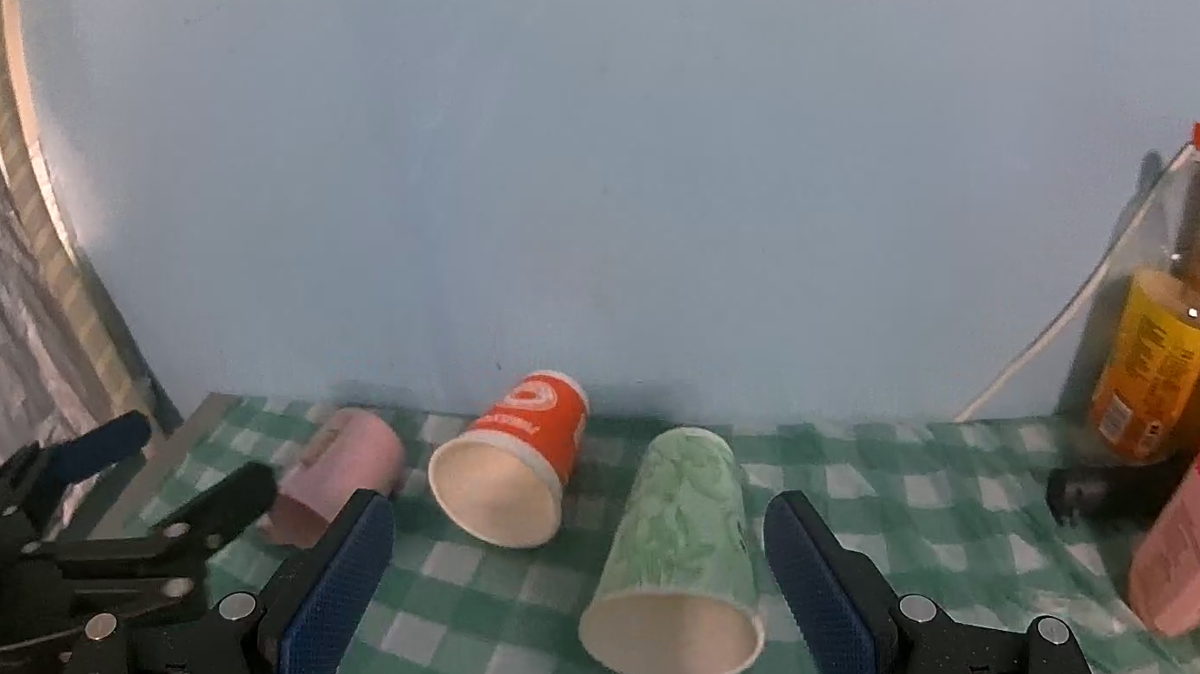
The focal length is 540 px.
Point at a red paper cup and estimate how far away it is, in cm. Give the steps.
Position in the image: (498, 477)
Opposite edges: (452, 439), (572, 469)
Span in pixels = √((572 − 452)² + (469 − 439)²) = 124 px
Real span ≈ 7.3 cm
Depth = focal length × real span ÷ span in pixels = 540 × 7.3 ÷ 124 = 31.8 cm
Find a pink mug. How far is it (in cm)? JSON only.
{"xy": [354, 450], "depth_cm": 33.3}
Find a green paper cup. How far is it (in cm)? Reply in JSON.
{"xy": [671, 613], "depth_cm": 26.1}
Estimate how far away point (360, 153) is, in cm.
33.2
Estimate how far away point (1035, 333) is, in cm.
29.1
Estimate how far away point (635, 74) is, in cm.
27.0
